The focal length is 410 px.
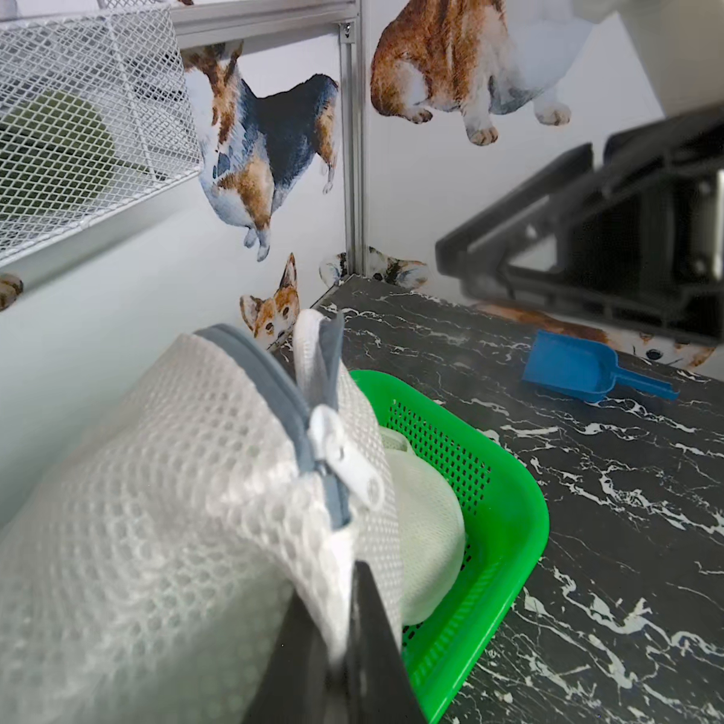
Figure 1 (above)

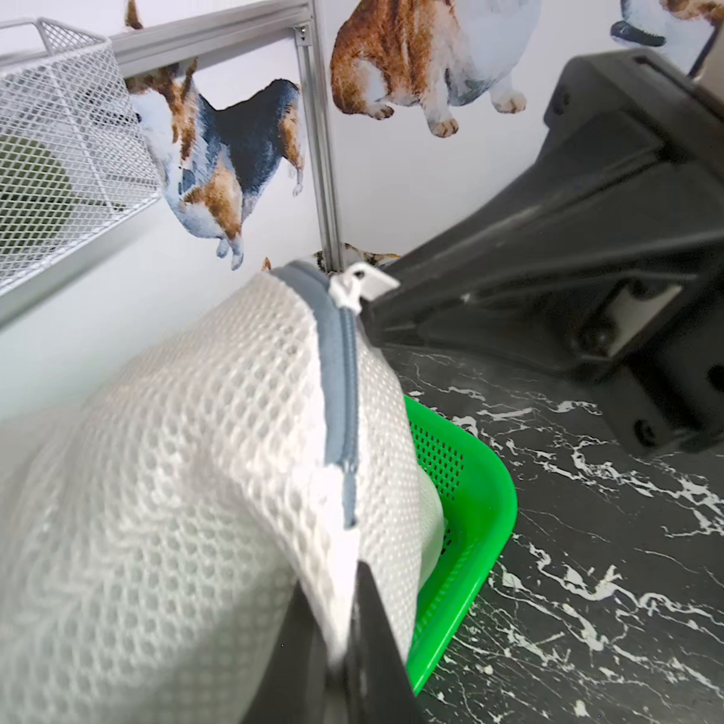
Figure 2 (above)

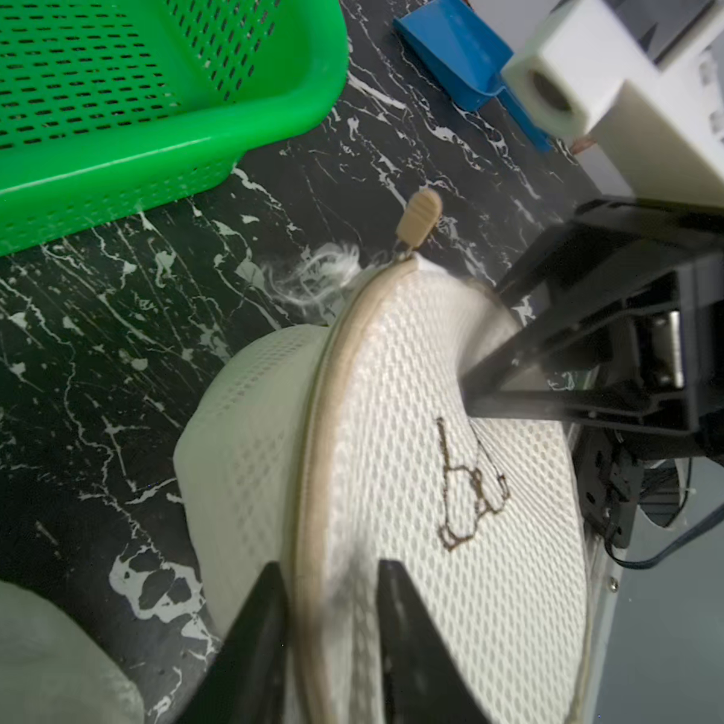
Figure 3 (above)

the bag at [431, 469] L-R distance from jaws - 2.8 cm right
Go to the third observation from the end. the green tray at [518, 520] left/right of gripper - Right
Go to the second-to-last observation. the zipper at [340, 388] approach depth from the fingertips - 1.7 cm
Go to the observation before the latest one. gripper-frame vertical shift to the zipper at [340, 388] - 4.0 cm up
